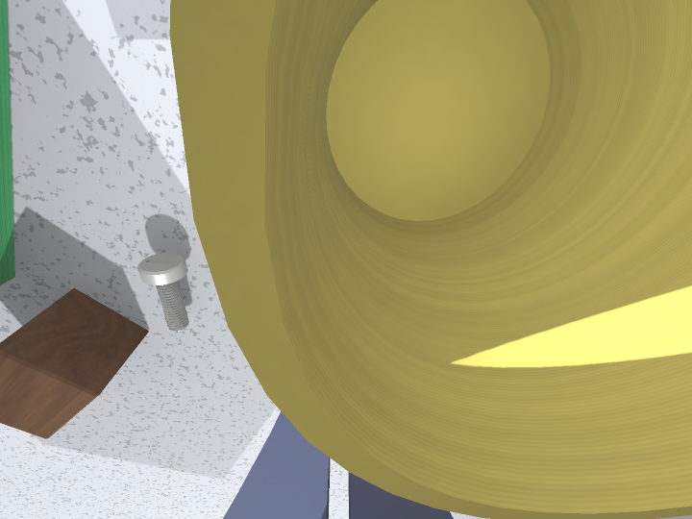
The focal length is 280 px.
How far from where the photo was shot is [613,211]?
0.198ft

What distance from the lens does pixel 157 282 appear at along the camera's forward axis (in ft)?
0.33

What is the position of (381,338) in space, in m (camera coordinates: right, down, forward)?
(0.005, 0.011, 0.039)

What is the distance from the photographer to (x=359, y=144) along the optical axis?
8.8cm

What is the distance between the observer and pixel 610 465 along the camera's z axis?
35 mm

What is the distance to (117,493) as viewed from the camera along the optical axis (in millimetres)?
218

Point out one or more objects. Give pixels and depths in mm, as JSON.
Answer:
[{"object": "block", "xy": [61, 362], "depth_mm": 100}, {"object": "bolt", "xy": [169, 293], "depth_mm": 107}, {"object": "mug", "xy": [462, 241], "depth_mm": 86}]

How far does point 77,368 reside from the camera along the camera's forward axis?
10.3cm

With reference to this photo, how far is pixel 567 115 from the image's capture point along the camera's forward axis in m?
0.08

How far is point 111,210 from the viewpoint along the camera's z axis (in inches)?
3.97

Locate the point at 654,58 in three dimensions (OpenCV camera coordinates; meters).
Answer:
(0.059, -0.038, 0.053)
